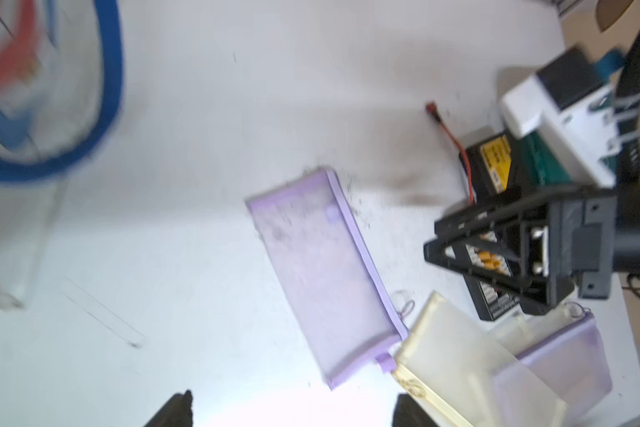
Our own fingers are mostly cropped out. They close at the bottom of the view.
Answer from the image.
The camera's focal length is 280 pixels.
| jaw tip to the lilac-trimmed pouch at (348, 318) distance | 0.245m |
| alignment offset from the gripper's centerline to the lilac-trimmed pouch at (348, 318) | 0.066m right, 0.127m down |
